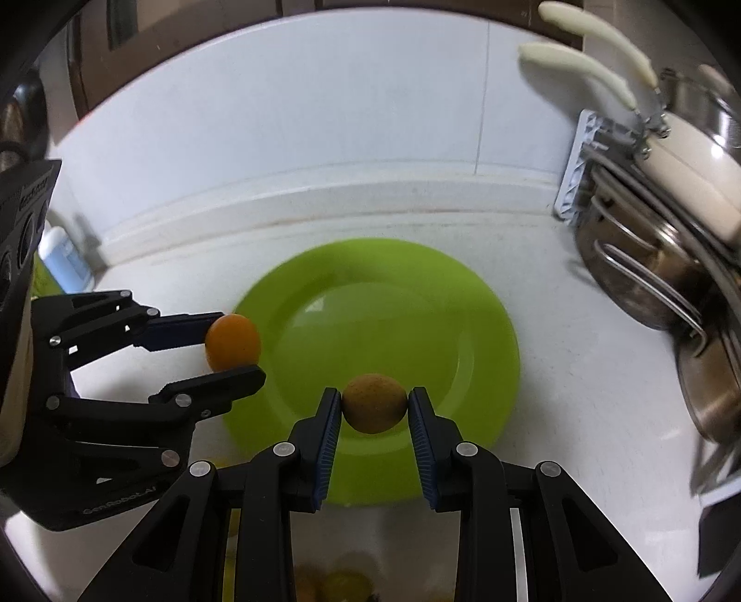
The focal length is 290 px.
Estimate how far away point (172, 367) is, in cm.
20.9
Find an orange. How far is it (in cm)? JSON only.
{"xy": [232, 341], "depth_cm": 13.5}
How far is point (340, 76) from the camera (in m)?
0.208
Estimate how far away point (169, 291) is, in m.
0.270
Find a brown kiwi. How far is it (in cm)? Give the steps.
Location: (374, 403)
Edge pixels: (374, 373), (374, 434)
Apparent size = 434 - 373 = 61 px
Real size: about 2.6 cm
Distance from the camera = focal length * real size / apparent size = 290 * 2.6 / 61 = 12.4 cm
